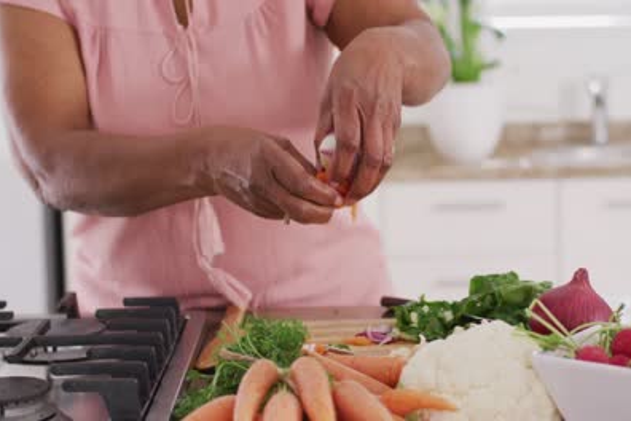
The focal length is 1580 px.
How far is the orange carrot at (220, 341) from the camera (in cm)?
181.6
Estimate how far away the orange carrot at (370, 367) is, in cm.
165.6
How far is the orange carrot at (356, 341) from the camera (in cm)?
185.9
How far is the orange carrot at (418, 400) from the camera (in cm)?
155.8
